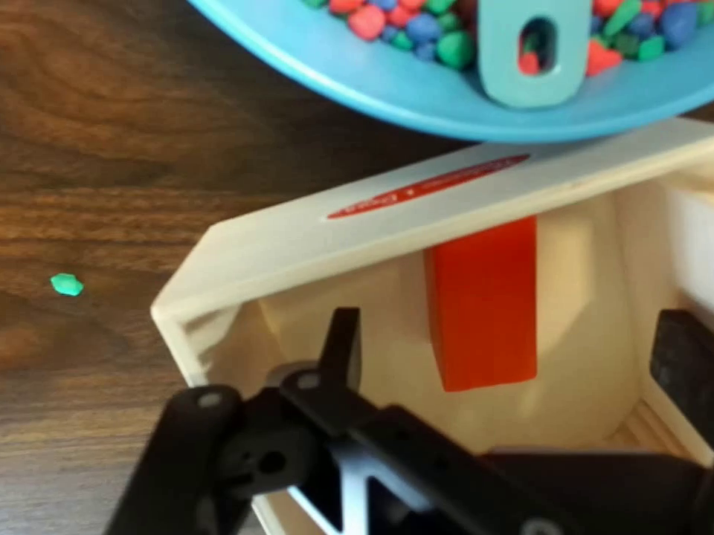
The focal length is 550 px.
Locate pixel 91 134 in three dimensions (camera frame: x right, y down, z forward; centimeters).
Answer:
(-7.7, -3.9, 16.7)

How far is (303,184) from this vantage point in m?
0.173

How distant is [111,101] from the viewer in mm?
164

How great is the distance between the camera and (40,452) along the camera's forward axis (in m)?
0.207

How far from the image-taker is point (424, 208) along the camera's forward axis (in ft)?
0.401

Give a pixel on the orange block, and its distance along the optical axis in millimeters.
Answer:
(489, 304), 153 millimeters

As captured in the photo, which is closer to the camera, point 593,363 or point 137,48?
point 137,48

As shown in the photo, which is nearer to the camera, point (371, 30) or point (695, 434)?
point (371, 30)

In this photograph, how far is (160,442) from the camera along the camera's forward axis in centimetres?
9.8

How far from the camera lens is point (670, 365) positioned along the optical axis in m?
0.143

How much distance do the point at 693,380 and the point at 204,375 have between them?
4.67 inches

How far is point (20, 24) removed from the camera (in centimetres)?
15.7

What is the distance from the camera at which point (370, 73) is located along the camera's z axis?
107mm

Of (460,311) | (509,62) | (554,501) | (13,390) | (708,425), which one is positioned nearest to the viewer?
(554,501)

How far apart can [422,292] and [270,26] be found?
105 millimetres

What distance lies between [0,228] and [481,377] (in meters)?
0.154

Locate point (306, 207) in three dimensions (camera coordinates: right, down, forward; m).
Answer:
(-0.014, -0.017, 0.158)

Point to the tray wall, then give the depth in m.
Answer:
(273, 256), 0.123 m

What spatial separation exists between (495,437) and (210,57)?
16.4 centimetres
